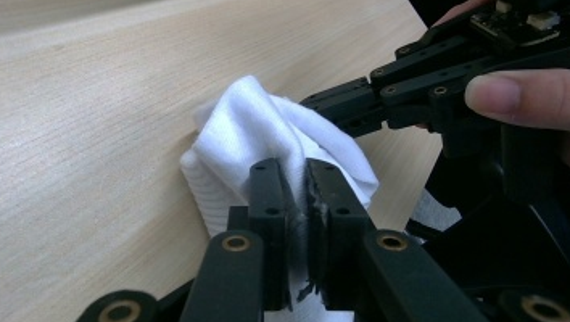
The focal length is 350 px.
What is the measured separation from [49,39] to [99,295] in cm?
10.5

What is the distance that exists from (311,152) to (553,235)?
1.037 ft

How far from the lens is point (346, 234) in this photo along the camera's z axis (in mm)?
74

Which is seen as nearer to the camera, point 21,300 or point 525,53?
point 21,300

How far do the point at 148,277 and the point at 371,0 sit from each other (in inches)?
13.39

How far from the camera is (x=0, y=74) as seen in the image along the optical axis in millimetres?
122

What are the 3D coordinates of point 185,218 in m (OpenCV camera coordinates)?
(-0.043, 0.025, 0.149)

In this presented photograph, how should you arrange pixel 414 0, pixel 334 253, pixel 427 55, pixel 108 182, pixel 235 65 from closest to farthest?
pixel 334 253
pixel 108 182
pixel 427 55
pixel 235 65
pixel 414 0

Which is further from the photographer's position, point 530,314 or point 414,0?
point 414,0

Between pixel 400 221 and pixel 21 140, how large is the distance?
0.731 feet

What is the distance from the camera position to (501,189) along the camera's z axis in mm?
345

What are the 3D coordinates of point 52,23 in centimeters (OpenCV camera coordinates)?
(-9.8, -5.8, 14.1)

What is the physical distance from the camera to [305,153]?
0.419 feet

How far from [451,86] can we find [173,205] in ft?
0.425

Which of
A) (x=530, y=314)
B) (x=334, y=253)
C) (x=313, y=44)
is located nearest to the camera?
(x=530, y=314)

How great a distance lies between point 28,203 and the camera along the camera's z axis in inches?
4.48

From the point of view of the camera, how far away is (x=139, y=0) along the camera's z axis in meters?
0.175

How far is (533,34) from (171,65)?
15.8cm

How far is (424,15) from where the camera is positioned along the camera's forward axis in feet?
1.421

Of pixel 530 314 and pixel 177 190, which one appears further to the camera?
pixel 177 190

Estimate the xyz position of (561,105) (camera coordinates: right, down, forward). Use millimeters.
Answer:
(98, -20, 130)

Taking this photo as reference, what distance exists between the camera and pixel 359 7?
338mm

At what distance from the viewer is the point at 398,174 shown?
10.58 inches
